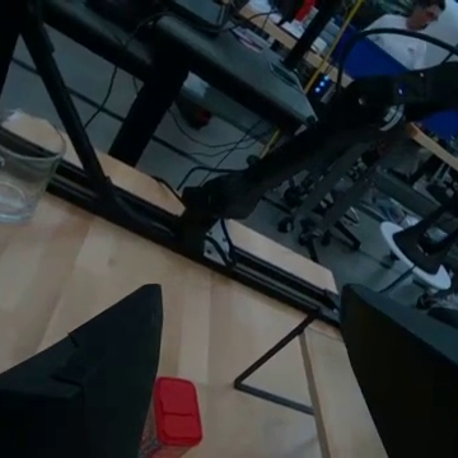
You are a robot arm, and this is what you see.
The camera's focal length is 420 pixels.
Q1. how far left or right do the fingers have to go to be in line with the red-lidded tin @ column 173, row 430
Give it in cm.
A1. 4.8 centimetres left

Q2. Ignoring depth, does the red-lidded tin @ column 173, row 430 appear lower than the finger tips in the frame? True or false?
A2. True

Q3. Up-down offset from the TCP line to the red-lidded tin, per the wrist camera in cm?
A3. 25.1 centimetres down

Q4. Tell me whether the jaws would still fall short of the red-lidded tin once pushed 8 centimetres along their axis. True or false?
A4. True

